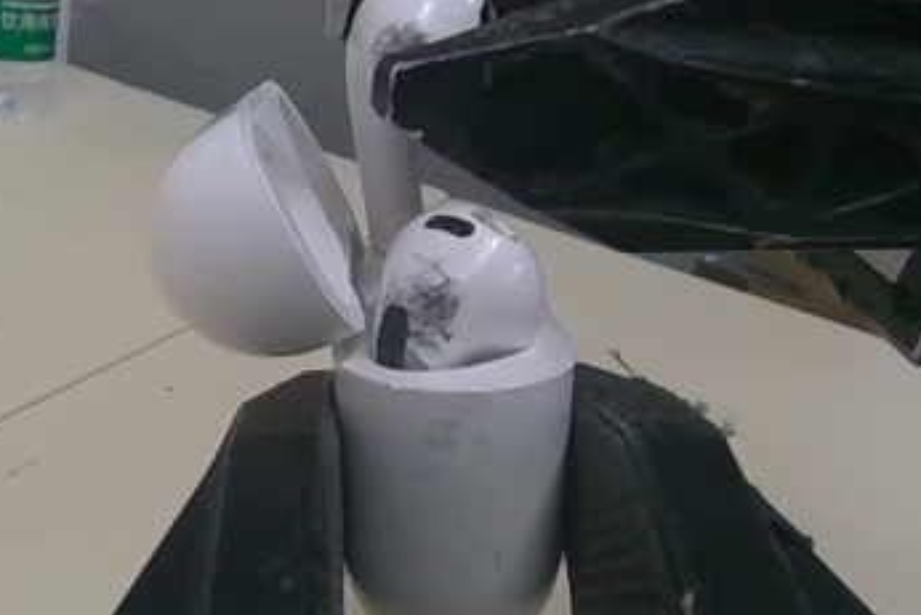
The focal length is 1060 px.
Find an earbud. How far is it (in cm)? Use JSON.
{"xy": [461, 302], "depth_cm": 8.0}
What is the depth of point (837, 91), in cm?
8.6
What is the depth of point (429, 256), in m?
0.082
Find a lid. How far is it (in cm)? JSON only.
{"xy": [254, 230], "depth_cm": 8.1}
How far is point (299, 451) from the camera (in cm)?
7.8
